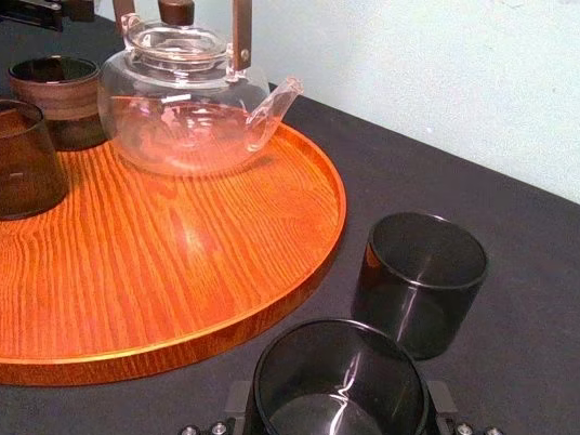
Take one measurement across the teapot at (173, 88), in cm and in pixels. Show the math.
True size ~ 16.3 cm
Endpoints: (99, 88), (301, 88)
Size in the image = 301 - 99 = 202 px
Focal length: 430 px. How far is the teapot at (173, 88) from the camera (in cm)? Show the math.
Distance from the camera = focal length * true size / size in the image = 430 * 16.3 / 202 = 34.7 cm
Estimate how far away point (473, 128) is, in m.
0.45
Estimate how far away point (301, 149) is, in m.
0.41
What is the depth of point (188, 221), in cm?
31.4
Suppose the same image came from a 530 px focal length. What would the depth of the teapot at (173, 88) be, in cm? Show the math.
Distance from the camera = focal length * true size / size in the image = 530 * 16.3 / 202 = 42.8 cm
